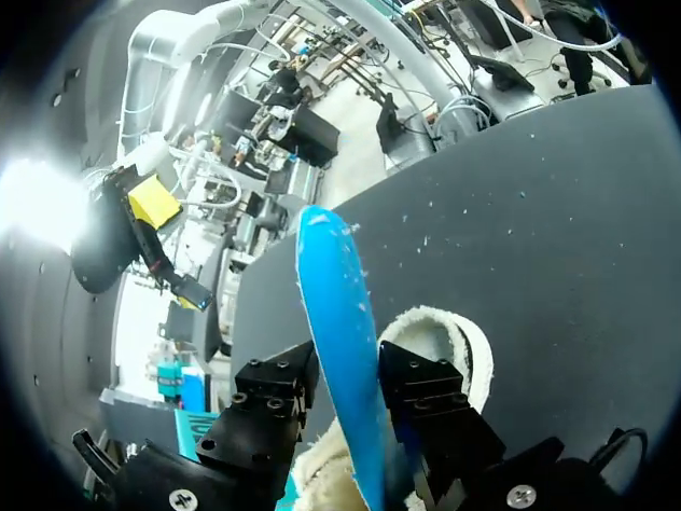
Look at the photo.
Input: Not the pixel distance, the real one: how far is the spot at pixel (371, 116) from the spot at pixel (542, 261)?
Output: Somewhere around 2.16 m.
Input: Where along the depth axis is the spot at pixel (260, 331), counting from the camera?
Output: Roughly 0.40 m.
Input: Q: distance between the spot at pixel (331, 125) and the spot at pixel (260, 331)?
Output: Best guess: 2.29 m.
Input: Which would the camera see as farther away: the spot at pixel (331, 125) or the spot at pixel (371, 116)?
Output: The spot at pixel (331, 125).
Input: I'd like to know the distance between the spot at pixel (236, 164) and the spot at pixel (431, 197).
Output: Estimated: 2.38 m.
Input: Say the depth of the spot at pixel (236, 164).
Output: Maybe 2.07 m.
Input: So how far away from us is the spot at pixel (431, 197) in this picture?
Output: The spot at pixel (431, 197) sits about 0.20 m away.
